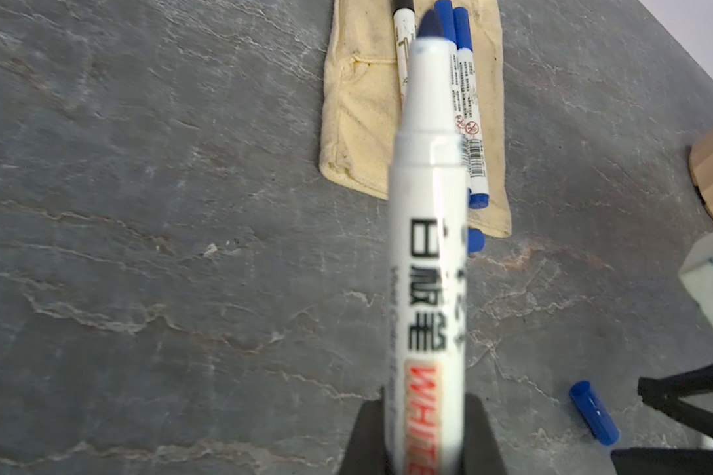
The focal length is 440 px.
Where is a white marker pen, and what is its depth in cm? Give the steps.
Pixel: (421, 469)
Endpoints: (389, 292), (465, 293)
Apparent span = sqrt((465 - 389)**2 + (293 - 292)**2) = 76 px
Physical span ~ 1.2 cm
Distance = focal length * physical span / apparent span = 440 * 1.2 / 76 = 6.9 cm
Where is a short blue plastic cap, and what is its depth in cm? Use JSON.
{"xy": [461, 10], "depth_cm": 31.0}
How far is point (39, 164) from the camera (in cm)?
16.1
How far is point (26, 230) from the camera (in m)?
0.15
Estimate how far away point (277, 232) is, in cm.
20.3
